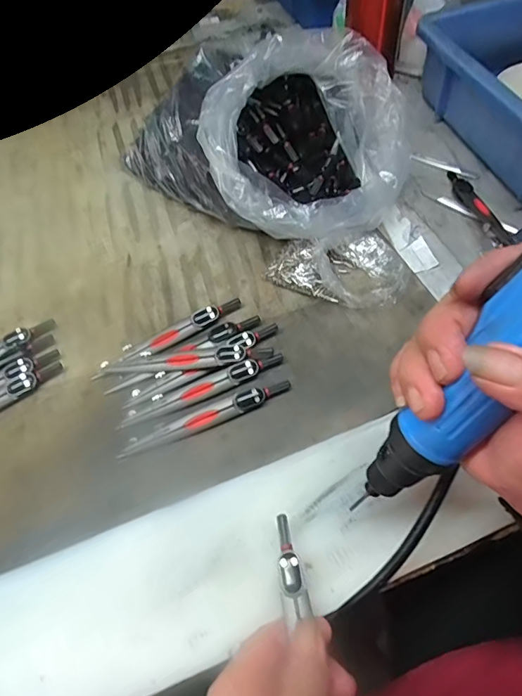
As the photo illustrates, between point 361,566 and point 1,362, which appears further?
point 1,362

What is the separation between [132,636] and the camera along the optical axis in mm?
272

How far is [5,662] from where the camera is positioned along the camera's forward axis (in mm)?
268

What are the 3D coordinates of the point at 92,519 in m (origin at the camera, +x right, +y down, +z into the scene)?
(-0.113, 0.115, 0.316)

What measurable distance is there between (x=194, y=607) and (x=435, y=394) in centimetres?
19.4

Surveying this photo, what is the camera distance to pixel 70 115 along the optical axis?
571 millimetres

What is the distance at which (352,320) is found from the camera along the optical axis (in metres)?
0.39

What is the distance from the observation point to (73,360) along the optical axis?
38.6 cm

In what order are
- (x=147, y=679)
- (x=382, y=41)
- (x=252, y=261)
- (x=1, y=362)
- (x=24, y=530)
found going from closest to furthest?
1. (x=147, y=679)
2. (x=24, y=530)
3. (x=1, y=362)
4. (x=252, y=261)
5. (x=382, y=41)

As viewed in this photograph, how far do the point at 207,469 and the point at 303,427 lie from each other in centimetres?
7.4

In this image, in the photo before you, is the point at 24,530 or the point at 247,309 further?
the point at 247,309

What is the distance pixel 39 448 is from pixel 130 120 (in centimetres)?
40.1

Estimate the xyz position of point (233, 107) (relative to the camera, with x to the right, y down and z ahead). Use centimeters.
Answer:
(-2.3, -19.6, 38.3)

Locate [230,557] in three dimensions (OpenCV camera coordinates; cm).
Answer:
(-1.9, 13.0, 29.1)

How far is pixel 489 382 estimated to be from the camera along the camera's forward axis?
16.5 centimetres

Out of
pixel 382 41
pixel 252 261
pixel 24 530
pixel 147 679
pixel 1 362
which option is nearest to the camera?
pixel 147 679

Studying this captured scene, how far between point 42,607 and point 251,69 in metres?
0.41

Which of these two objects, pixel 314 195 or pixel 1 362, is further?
pixel 314 195

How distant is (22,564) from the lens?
0.30 metres

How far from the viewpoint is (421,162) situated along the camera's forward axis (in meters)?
0.48

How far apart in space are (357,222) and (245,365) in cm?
16.1

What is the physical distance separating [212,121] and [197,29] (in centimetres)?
38.6

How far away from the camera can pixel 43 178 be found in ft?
1.69
